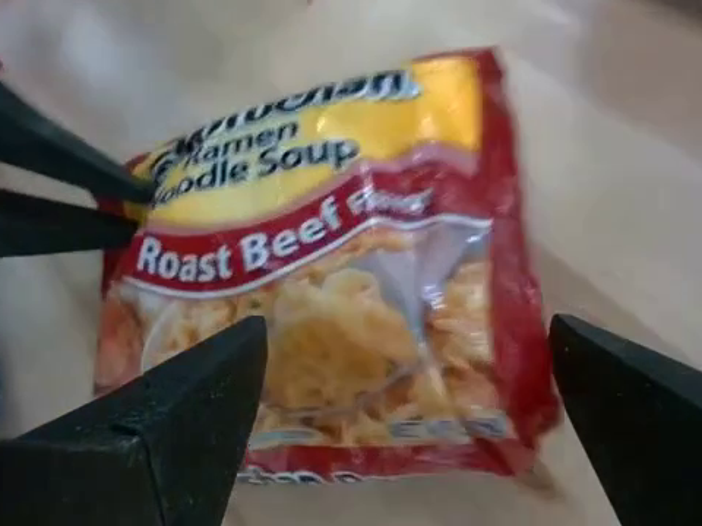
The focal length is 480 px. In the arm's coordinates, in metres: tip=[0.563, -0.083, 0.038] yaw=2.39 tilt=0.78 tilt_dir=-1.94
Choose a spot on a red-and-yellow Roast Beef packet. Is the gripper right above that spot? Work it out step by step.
Red-and-yellow Roast Beef packet: at (334, 278)
Going straight down, the gripper lands at: (419, 343)
Error right in the picture ≈ -0.016 m
Error up in the picture ≈ 0.014 m
Picture right, in the arm's axes = (cos(yaw), sin(yaw)) = (cos(2.39), sin(2.39)) = (-0.731, 0.683)
Picture up, in the arm's axes = (-sin(yaw), cos(yaw)) = (-0.683, -0.731)
Move = error right * picture right + error up * picture up = -0.016 * (-0.731, 0.683) + 0.014 * (-0.683, -0.731) = (0.002, -0.021) m
New position = tip + move = (0.563, -0.083) + (0.002, -0.021) = (0.565, -0.104) m
Distance to move = sqrt(0.002^2 + (-0.021)^2) = 0.021 m
Lined up (within 0.02 m)? 0.021 >= 0.02, so no
